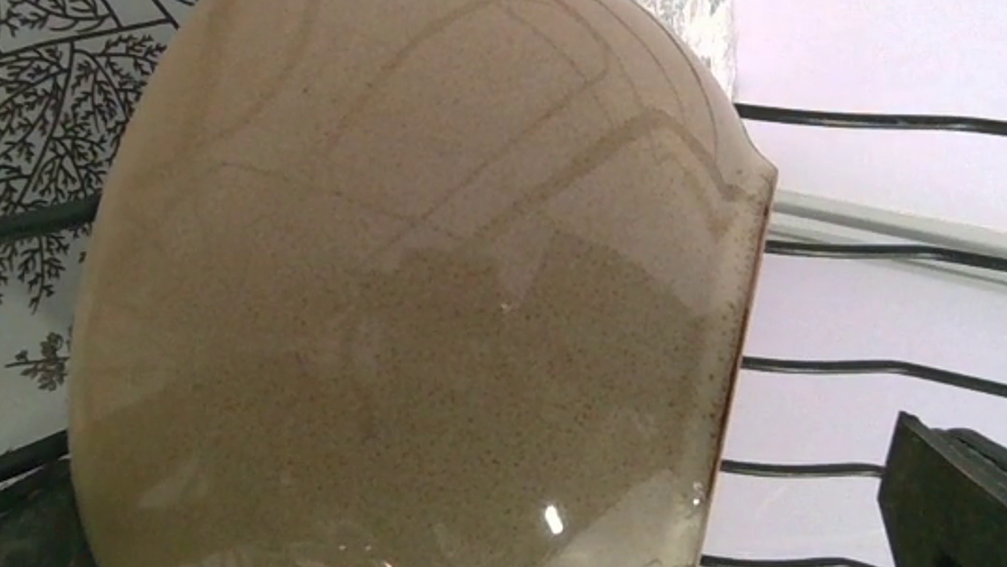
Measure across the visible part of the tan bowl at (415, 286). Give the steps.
Real size: about 6.3 cm
Edge pixels: (91, 237), (738, 370)
Size in the image = sqrt((738 - 91)^2 + (370 - 237)^2) = 661 px
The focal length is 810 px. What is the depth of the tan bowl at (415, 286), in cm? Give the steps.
Depth = focal length * real size / size in the image = 810 * 6.3 / 661 = 7.7 cm
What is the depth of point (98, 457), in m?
0.076
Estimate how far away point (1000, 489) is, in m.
0.075
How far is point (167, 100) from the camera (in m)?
0.076
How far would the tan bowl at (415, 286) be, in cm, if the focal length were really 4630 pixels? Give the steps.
Depth = focal length * real size / size in the image = 4630 * 6.3 / 661 = 44.1 cm
